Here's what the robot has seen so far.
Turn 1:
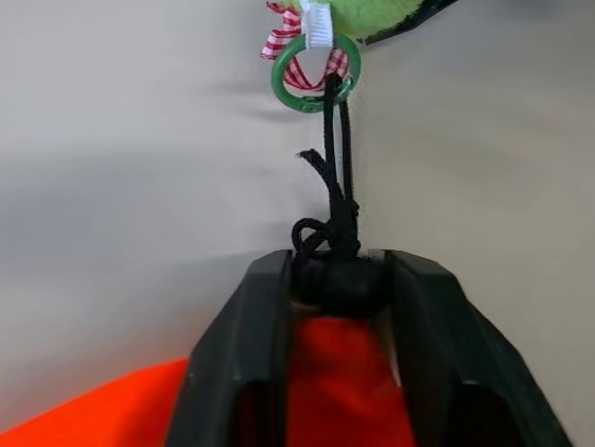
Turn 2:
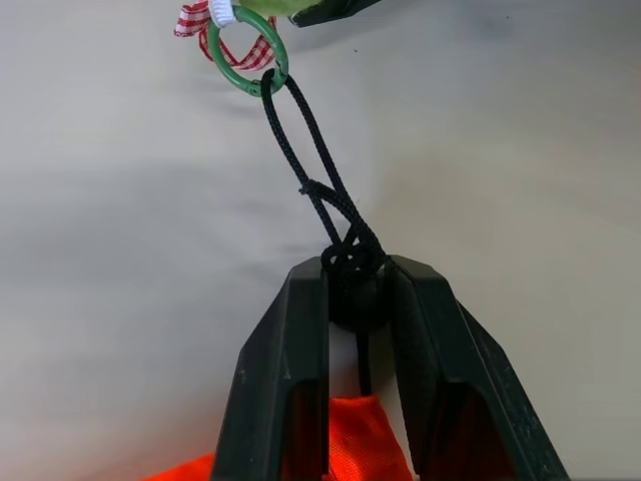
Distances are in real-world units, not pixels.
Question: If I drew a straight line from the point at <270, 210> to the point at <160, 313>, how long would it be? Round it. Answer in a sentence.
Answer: The distance from the point at <270, 210> to the point at <160, 313> is 4 centimetres.

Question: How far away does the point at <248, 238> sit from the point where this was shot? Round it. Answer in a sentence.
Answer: The point at <248, 238> sits 11 centimetres from the camera.

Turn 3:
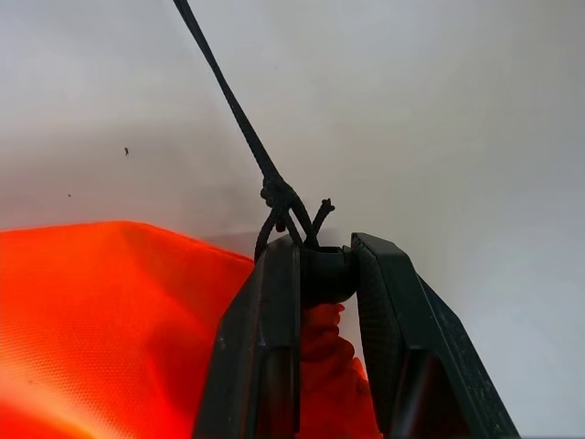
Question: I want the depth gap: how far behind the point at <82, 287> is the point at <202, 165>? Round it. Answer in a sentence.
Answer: The extra depth of the point at <202, 165> over the point at <82, 287> is 3 centimetres.

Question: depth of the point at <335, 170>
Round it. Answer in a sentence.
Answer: The image puts the point at <335, 170> at a depth of 12 centimetres.

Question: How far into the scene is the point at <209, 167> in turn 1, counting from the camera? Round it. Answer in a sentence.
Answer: The z-distance from the camera to the point at <209, 167> in turn 1 is 11 centimetres.

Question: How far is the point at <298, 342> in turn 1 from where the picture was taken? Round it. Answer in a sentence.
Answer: The depth of the point at <298, 342> in turn 1 is 9 centimetres.

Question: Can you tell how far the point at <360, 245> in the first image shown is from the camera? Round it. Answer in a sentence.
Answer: Looking through the camera, the point at <360, 245> in the first image shown is about 10 centimetres away.

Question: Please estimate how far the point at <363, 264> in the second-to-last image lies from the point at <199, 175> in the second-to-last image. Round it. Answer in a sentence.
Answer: Between the point at <363, 264> in the second-to-last image and the point at <199, 175> in the second-to-last image, the distance is 6 centimetres.

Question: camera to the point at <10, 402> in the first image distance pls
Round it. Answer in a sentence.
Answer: The distance from the camera to the point at <10, 402> in the first image comes out to 8 centimetres.

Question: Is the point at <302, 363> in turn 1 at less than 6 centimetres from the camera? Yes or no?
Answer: no

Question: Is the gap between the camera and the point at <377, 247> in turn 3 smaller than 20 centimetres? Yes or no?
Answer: yes

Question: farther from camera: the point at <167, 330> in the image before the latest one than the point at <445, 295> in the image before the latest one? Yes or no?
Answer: yes

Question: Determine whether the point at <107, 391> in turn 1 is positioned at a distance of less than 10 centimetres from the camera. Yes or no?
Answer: yes

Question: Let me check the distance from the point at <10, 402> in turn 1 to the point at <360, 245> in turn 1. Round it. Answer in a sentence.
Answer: The real-world distance between the point at <10, 402> in turn 1 and the point at <360, 245> in turn 1 is approximately 8 centimetres.

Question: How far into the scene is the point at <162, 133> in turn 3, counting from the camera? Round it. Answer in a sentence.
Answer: The range from the camera to the point at <162, 133> in turn 3 is 12 centimetres.

